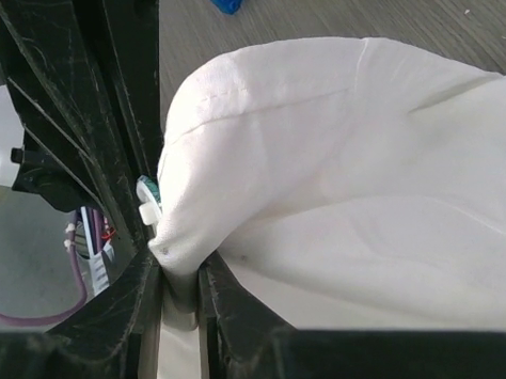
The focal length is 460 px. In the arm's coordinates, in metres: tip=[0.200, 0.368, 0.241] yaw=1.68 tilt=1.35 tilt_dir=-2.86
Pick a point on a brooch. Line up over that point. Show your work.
Brooch: at (146, 199)
Going straight down, the gripper lands at: (387, 331)
Offset right in the picture ≈ -0.003 m
Offset up in the picture ≈ 0.015 m
Picture right, in the arm's axes = (cos(yaw), sin(yaw)) = (cos(1.68), sin(1.68)) = (-0.109, 0.994)
Picture up, in the arm's axes = (-sin(yaw), cos(yaw)) = (-0.994, -0.109)
Move = offset right * picture right + offset up * picture up = -0.003 * (-0.109, 0.994) + 0.015 * (-0.994, -0.109) = (-0.015, -0.005) m
New position = tip + move = (0.200, 0.368) + (-0.015, -0.005) = (0.185, 0.363) m
Distance to move = sqrt((-0.015)^2 + (-0.005)^2) = 0.016 m
Lined up before the move (within 0.02 m)? 0.016 < 0.02, so yes
